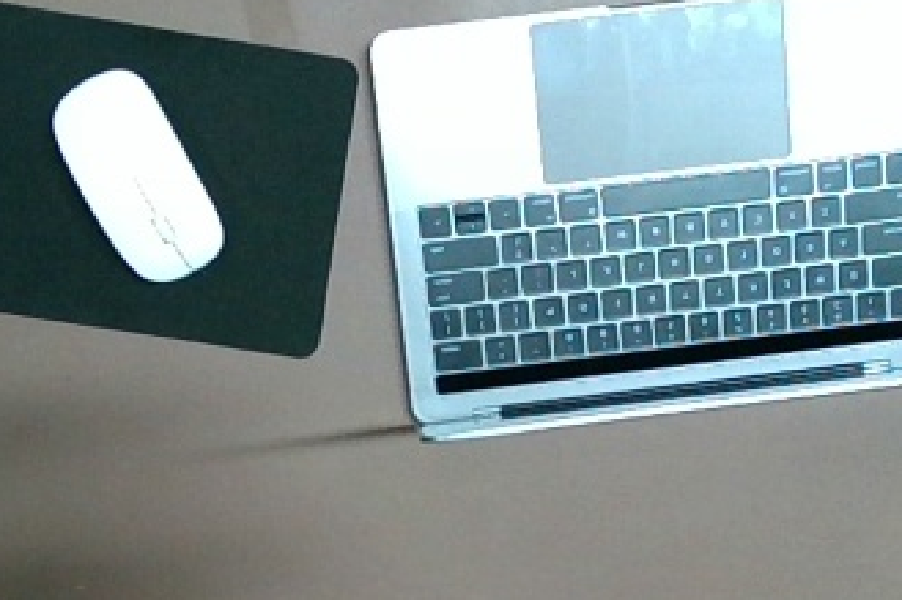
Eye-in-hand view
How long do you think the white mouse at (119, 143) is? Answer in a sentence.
The physical length of the white mouse at (119, 143) comes to roughly 11.2 cm.

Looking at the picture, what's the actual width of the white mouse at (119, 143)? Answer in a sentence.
For the white mouse at (119, 143), the width is 5.5 cm.

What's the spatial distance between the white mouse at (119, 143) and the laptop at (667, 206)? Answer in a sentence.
Measured in 3D, the distance from the white mouse at (119, 143) to the laptop at (667, 206) is 29.1 cm.

